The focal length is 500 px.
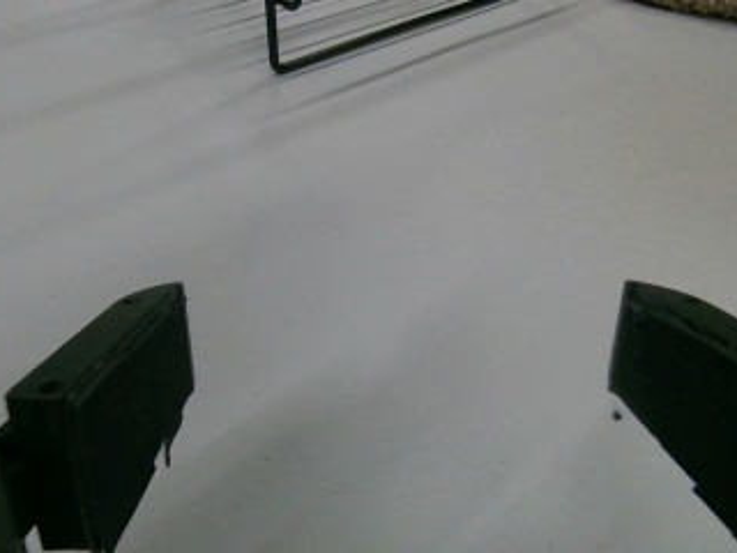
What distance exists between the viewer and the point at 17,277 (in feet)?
0.493

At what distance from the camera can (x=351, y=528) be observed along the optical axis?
120 mm

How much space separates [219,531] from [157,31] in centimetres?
23.0

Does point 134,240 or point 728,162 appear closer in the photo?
point 134,240

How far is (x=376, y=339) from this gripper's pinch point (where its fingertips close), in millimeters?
40

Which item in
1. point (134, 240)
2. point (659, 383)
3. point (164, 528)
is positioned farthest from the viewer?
point (134, 240)

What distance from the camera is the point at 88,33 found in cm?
23.4

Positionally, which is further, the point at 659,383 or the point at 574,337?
the point at 574,337

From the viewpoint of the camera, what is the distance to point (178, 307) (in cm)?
8.3

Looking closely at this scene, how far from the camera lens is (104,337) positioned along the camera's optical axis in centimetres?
6.9

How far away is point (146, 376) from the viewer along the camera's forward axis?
7.3cm

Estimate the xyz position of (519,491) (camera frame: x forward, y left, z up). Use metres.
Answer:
(0.130, -0.039, -0.055)

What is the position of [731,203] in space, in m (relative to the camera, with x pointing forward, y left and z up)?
(0.207, -0.147, 0.029)

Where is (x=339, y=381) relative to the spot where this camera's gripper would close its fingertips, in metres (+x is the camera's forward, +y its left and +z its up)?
(0.028, 0.013, -0.022)

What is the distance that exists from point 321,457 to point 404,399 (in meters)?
0.028

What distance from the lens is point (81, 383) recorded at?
0.059m

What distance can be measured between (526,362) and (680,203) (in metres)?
0.108

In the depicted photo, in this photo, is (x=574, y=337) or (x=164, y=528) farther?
(x=574, y=337)

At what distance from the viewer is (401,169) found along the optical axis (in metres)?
0.199

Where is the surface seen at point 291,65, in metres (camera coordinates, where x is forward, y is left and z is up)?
(0.231, 0.036, 0.098)

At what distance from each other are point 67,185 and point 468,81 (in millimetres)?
180

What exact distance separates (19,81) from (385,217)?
0.169m

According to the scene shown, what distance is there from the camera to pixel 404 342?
152mm

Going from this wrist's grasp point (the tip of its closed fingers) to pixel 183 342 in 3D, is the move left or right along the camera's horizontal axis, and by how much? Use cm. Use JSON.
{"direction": "left", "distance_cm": 3.7}

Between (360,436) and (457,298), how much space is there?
56 millimetres

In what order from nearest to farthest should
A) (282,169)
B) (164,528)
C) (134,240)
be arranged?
1. (164,528)
2. (134,240)
3. (282,169)

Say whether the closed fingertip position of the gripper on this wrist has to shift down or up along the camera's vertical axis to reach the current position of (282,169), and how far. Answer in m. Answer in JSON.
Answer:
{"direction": "up", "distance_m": 0.049}
